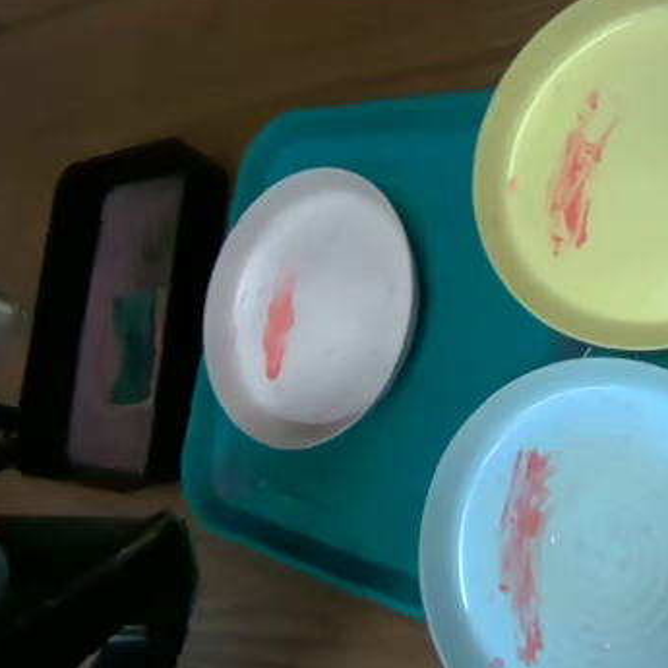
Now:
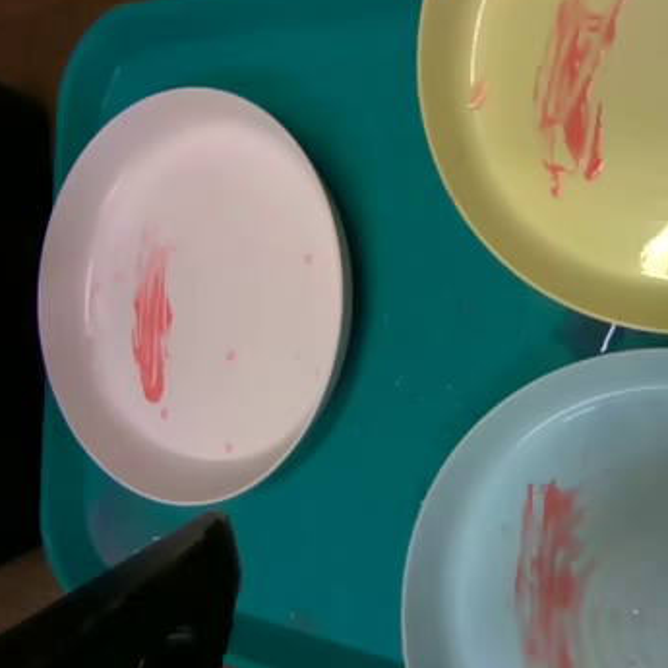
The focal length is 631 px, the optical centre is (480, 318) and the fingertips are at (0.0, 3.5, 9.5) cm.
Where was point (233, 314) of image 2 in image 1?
[335, 322]
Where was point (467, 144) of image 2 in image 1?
[501, 216]
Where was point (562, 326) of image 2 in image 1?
[553, 343]
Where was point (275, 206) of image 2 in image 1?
[373, 250]
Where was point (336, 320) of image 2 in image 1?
[404, 330]
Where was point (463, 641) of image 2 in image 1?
[460, 556]
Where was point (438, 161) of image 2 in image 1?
[480, 227]
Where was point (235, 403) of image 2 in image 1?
[327, 384]
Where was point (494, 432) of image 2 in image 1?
[497, 409]
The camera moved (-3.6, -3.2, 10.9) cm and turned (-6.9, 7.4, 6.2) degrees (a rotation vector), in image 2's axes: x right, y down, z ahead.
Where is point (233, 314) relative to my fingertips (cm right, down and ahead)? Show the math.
In image 1: (335, 322)
Lens distortion: small
With the camera's turn undone = (335, 322) rotated by (6.9, -7.4, -6.2) degrees = (242, 265)
Disparity in y = 265 − 314 = -49 px
Pixels from centre = 265 − 318 = -53 px
Depth = (focal length × move down − pixels from centre × move ahead) / disparity = (631 × (-3.2) − (-53) × 10.9) / (-49) = (-2019.2 − (-577.7)) / (-49) = -1441.5 / (-49) = 29.4 cm
Right of the camera = (x − centre x) × depth / focal length = (233 − 480) × 29.4 / 631 = -11.5 cm
Down from the camera = (y − centre y) × depth / focal length = (314 − 318) × 29.4 / 631 = -0.2 cm
From the fingertips = (right, down, depth) − fingertips = (-11.5, -0.2, 29.4) − (0.0, 3.5, 9.5) = (-11.5, -3.7, 19.9) cm
Between the fingers? no
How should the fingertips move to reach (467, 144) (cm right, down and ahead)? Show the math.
In image 1: (501, 216)
Lens distortion: small
With the camera's turn undone = (501, 216) rotated by (6.9, -7.4, -6.2) degrees = (403, 138)
Disparity in x = 403 − 467 = -64 px
Pixels from centre = 403 − 480 = -77 px
Depth = (focal length × move right − pixels from centre × move ahead) / disparity = (631 × (-3.6) − (-77) × 10.9) / (-64) = (-2271.6 − (-839.3)) / (-64) = -1432.3 / (-64) = 22.4 cm
Right of the camera = (x − centre x) × depth / focal length = (467 − 480) × 22.4 / 631 = -0.5 cm
Down from the camera = (y − centre y) × depth / focal length = (144 − 318) × 22.4 / 631 = -6.2 cm
From the fingertips = (right, down, depth) − fingertips = (-0.5, -6.2, 22.4) − (0.0, 3.5, 9.5) = (-0.5, -9.7, 12.9) cm
Between the fingers? no
